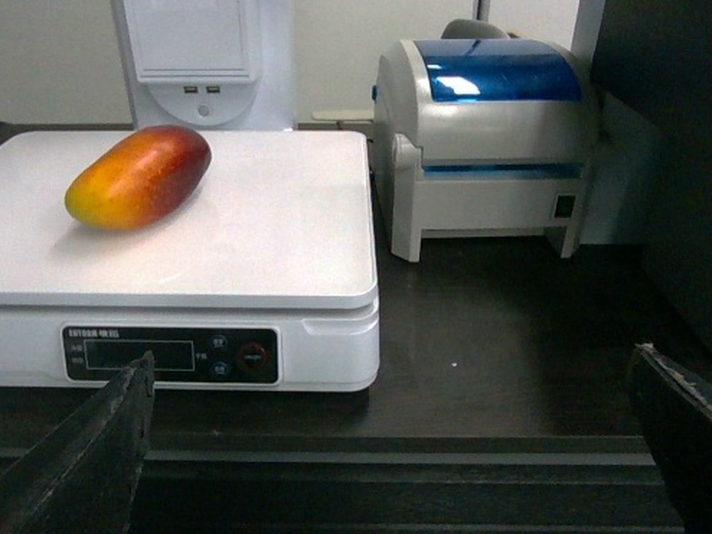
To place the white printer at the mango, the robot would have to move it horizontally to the left in the image.
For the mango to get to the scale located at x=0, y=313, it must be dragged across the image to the left.
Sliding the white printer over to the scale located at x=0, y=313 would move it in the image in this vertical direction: down.
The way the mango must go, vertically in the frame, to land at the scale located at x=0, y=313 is down.
